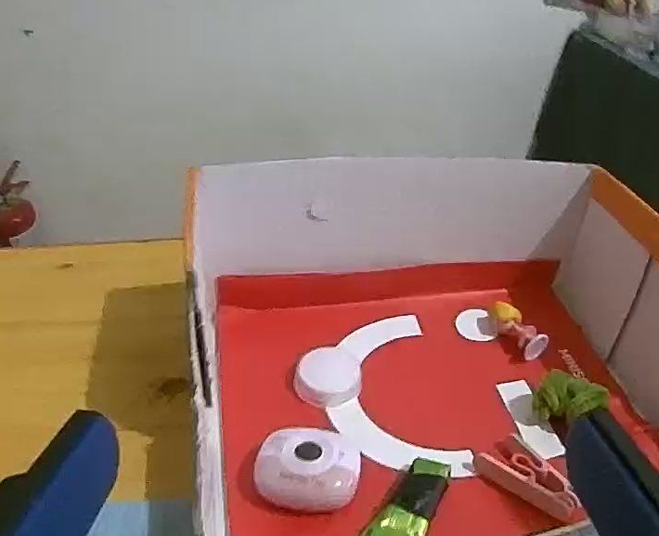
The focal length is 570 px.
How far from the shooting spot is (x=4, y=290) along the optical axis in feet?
1.29

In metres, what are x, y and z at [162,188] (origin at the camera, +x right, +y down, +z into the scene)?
(-0.415, -0.197, 1.368)

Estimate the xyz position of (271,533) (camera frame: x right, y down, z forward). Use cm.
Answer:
(-2.8, 12.7, 25.1)

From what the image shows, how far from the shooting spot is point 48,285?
404 mm

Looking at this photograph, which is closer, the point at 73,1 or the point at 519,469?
the point at 519,469

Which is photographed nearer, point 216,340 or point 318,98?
point 216,340

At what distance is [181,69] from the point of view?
3.940ft

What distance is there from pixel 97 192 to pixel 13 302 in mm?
1041

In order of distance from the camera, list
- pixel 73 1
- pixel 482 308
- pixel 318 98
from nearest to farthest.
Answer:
1. pixel 482 308
2. pixel 73 1
3. pixel 318 98

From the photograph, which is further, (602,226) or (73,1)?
(73,1)

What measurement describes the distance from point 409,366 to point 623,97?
1.04 m

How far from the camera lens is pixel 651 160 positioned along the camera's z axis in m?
1.03

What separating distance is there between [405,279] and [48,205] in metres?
1.23

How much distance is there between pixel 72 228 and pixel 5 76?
438mm

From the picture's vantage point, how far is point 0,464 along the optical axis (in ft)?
0.89

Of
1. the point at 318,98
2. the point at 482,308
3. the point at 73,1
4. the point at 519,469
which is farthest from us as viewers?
the point at 318,98

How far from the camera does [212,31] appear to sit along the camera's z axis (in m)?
1.16

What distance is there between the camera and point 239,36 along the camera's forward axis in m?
1.18

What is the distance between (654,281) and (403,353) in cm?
17.0

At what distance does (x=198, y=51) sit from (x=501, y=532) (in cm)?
117.7

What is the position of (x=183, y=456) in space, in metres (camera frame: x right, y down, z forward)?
(-0.080, 0.103, 0.294)

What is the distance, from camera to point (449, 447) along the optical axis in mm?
304

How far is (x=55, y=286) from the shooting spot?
40.2cm
